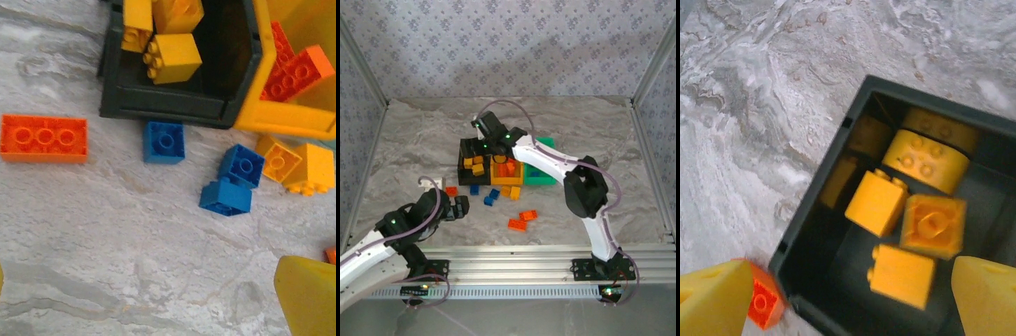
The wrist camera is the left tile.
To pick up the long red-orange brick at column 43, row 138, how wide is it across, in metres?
0.035 metres
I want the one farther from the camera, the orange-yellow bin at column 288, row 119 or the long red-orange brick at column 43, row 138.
the orange-yellow bin
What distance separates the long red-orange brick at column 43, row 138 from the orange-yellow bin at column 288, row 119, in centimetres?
My estimate is 21.8 centimetres.
